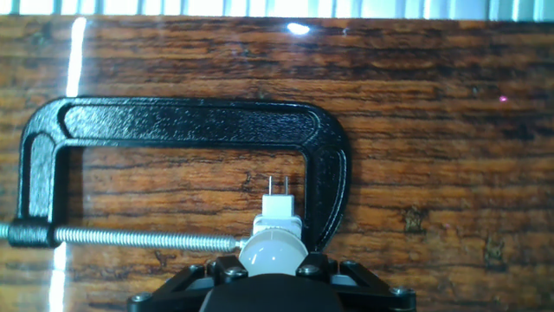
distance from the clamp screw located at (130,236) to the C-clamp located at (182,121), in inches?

Around 4.3 inches.

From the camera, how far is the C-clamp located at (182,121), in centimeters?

Around 34.9 centimeters.

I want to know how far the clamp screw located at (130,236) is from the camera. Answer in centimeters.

Around 34.1 centimeters.

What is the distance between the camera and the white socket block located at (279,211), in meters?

Around 0.341 meters.

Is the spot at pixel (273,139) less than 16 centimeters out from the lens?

Nope.

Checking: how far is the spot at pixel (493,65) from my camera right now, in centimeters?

Around 35.4 centimeters.

